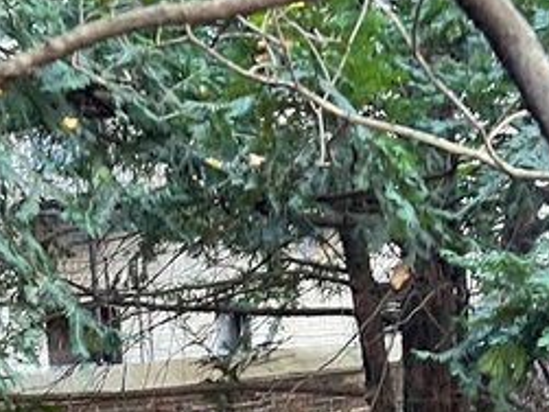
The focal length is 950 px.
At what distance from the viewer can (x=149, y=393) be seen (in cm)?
487

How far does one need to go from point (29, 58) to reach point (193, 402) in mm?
4837

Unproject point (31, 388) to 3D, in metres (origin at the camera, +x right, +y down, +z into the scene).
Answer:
(-1.29, 0.97, 4.96)

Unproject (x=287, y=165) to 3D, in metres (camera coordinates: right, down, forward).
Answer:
(0.03, -0.12, 2.69)

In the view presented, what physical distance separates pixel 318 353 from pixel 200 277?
203cm

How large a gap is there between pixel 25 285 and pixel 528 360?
1.41 meters

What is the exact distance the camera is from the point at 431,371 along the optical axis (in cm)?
395

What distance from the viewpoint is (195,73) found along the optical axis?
2.57 metres

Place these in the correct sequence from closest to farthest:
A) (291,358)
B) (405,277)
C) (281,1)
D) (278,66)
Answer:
(281,1) → (278,66) → (405,277) → (291,358)

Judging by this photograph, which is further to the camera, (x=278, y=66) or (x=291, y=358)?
(x=291, y=358)

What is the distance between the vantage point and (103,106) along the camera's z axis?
2744 mm

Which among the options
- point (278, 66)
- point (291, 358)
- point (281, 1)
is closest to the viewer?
point (281, 1)

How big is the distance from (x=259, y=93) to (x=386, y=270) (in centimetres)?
182

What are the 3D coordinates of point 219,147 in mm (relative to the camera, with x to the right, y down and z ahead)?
(-151, -158, 2569)

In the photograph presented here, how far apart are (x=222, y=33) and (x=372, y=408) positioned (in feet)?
6.97

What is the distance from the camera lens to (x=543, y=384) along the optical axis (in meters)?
4.25

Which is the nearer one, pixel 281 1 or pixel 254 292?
pixel 281 1

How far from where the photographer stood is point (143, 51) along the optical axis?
2.43 meters

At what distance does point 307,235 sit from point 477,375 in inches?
29.3

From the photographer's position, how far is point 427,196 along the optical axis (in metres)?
2.84

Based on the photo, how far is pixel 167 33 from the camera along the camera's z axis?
2463mm

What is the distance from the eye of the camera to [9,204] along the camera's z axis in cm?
267
